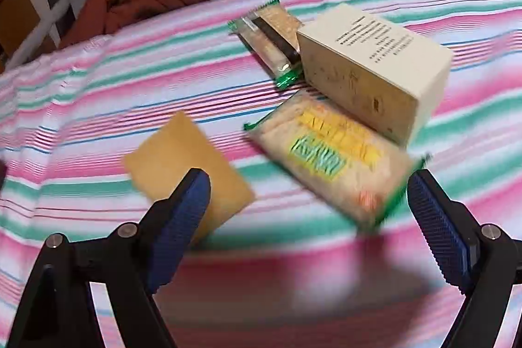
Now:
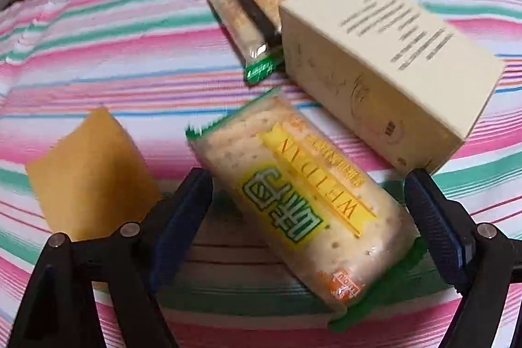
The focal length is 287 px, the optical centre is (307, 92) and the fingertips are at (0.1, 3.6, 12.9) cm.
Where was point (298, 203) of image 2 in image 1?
[329, 153]
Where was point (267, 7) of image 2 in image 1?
[286, 35]
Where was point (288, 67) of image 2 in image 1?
[306, 75]
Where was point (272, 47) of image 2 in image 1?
[294, 63]
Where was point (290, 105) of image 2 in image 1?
[312, 98]
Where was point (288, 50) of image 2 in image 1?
[305, 63]
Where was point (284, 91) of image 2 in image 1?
[306, 91]
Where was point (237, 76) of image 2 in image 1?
[270, 86]
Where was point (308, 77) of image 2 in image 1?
[321, 80]
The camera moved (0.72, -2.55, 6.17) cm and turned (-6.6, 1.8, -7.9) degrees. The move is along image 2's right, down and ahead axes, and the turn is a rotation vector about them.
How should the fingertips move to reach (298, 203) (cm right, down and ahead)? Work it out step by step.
Same point in image 1: (329, 153)
Lens distortion: small
With the camera's turn undone = (329, 153) rotated by (6.6, -1.8, 7.9) degrees = (313, 121)
Shift in y = 121 - 203 = -82 px
Pixels from centre = 121 - 92 = 29 px
Depth = (focal length · move down - pixels from centre · move ahead) / shift = (287 · (-2.55) - 29 · 6.17) / (-82) = (-731.85 - 178.93) / (-82) = -910.78 / (-82) = 11.1 cm
Right of the camera ≈ -0.4 cm
Down from the camera ≈ 4.5 cm
From the fingertips = (right, down, depth) - fingertips = (-0.4, 4.5, 11.1) - (0.1, 3.6, 12.9) = (-0.5, 0.9, -1.8) cm
Would the fingertips close on that exact spot? yes
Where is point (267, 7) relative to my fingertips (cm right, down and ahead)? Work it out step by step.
Same point in image 1: (286, 35)
Lens distortion: small
With the camera's turn undone = (286, 35) rotated by (6.6, -1.8, 7.9) degrees = (287, -4)
Shift in x = 287 - 267 = 20 px
Pixels from centre = 287 - 307 = -20 px
Depth = (focal length · move right - pixels from centre · move ahead) / shift = (287 · 0.72 - (-20) · 6.17) / 20 = (206.64 - (-123.4)) / 20 = 330.04 / 20 = 16.5 cm
Right of the camera ≈ -2.4 cm
Down from the camera ≈ -5.1 cm
From the fingertips = (right, down, depth) - fingertips = (-2.4, -5.1, 16.5) - (0.1, 3.6, 12.9) = (-2.5, -8.7, 3.6) cm
Would the fingertips close on that exact spot? no
